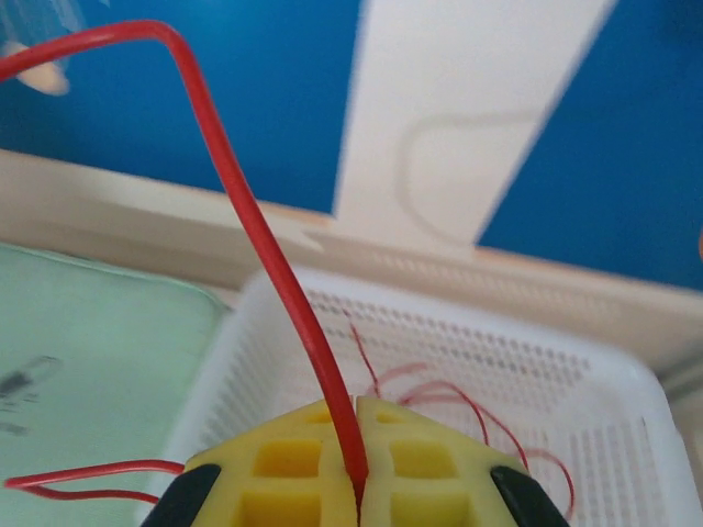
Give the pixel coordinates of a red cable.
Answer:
(275,273)

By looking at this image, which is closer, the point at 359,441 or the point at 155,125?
the point at 359,441

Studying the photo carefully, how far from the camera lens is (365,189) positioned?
0.344 metres

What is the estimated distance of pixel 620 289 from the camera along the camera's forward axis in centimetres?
39.0

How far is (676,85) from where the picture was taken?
0.799 feet

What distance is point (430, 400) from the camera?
1.344 feet

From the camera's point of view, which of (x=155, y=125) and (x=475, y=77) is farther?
(x=155, y=125)

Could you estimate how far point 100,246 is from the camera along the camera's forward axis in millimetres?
469

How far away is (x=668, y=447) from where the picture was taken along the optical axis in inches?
12.51

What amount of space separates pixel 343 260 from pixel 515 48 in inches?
9.30

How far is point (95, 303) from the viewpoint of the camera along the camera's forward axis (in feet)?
1.121

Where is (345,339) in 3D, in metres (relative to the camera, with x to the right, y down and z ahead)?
(-0.004, 0.071, 0.401)

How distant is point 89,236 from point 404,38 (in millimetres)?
386

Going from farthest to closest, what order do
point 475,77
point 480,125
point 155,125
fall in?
point 155,125
point 480,125
point 475,77

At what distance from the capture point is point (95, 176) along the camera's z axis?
38.1 centimetres

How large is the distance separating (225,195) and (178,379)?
0.158 meters

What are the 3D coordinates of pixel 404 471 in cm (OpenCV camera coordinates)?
(0.9, 3.5, 7.2)

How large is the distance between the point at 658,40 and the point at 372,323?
27.2cm
